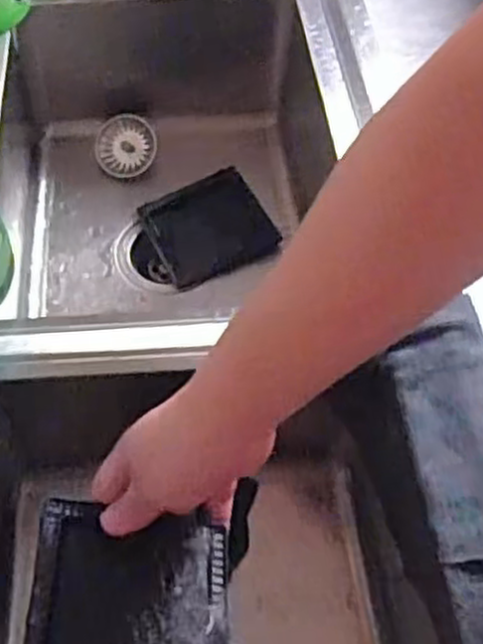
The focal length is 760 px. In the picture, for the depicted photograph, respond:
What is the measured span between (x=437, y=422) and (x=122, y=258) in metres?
0.414

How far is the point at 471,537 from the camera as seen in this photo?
1.655 feet

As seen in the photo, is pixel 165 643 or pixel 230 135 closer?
pixel 165 643

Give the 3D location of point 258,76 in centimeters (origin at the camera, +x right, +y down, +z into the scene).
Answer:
(2.1, -29.4, 88.6)

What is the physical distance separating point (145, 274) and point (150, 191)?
111mm

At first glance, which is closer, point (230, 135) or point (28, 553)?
point (28, 553)

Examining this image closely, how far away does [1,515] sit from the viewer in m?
0.698

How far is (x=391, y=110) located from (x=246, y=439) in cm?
20.1

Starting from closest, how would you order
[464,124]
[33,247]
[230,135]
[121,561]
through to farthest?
[464,124]
[121,561]
[33,247]
[230,135]

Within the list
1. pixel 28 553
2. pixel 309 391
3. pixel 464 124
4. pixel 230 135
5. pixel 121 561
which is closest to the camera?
pixel 464 124

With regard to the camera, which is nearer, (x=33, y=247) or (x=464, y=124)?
(x=464, y=124)

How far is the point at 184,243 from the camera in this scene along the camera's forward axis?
853 millimetres

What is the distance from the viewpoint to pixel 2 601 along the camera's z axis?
0.679 metres

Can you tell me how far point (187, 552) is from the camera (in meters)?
0.511

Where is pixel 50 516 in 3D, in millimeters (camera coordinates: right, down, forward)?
(-119, 118, 483)

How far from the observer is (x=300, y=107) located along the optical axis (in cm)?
89.3

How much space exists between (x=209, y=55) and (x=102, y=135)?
160 millimetres

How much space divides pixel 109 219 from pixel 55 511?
0.446 m

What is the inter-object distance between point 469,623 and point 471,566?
0.031 m

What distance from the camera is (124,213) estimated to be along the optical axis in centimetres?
86.9

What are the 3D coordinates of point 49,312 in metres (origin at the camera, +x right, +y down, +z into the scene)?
(-0.203, -0.011, 0.792)

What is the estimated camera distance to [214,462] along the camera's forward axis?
455 millimetres

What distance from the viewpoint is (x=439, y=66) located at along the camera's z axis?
1.131 ft
